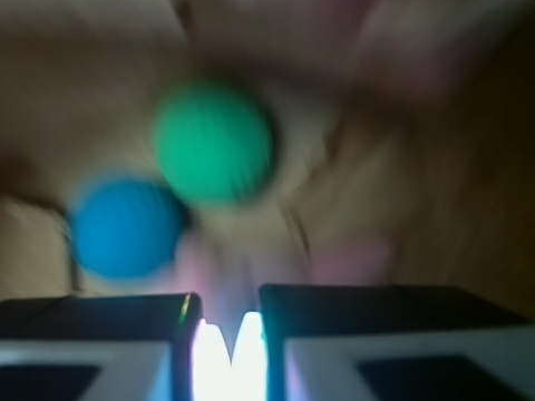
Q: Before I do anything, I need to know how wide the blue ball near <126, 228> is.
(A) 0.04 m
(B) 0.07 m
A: A
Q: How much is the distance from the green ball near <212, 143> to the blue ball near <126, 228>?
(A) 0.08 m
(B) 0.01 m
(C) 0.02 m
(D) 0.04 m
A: D
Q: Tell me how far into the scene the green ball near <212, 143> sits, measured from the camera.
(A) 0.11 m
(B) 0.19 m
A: A
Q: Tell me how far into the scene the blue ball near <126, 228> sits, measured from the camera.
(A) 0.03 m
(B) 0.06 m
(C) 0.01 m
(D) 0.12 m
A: D
